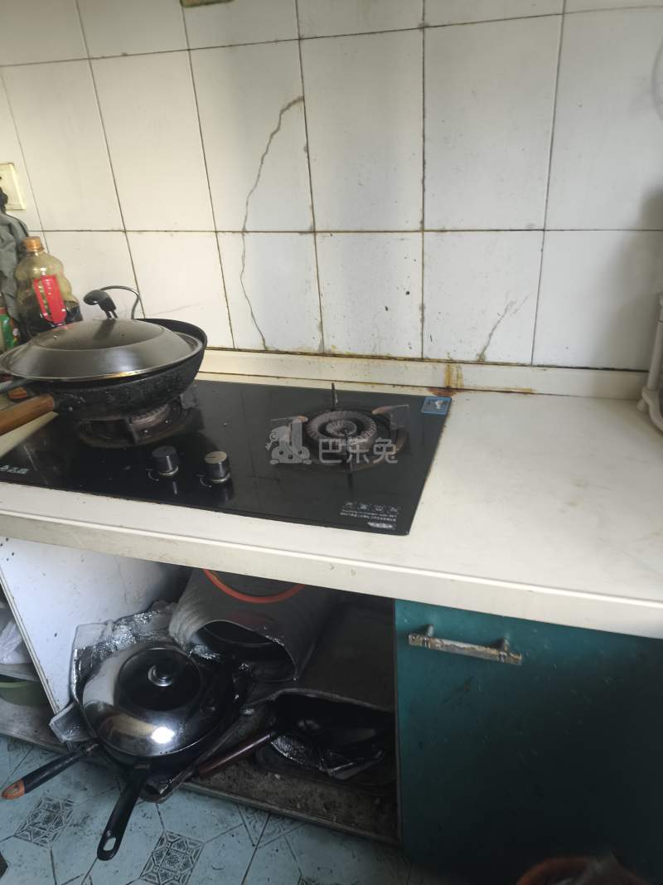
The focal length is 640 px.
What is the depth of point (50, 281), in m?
1.276
